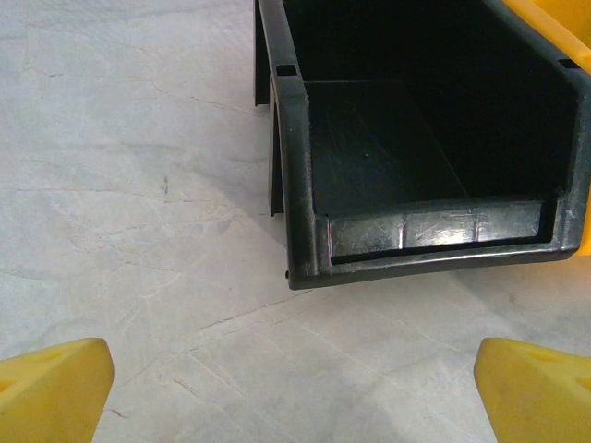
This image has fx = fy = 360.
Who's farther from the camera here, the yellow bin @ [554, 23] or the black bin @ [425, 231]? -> the yellow bin
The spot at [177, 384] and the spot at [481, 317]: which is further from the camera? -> the spot at [481, 317]
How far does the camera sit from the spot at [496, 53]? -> 17.0 cm
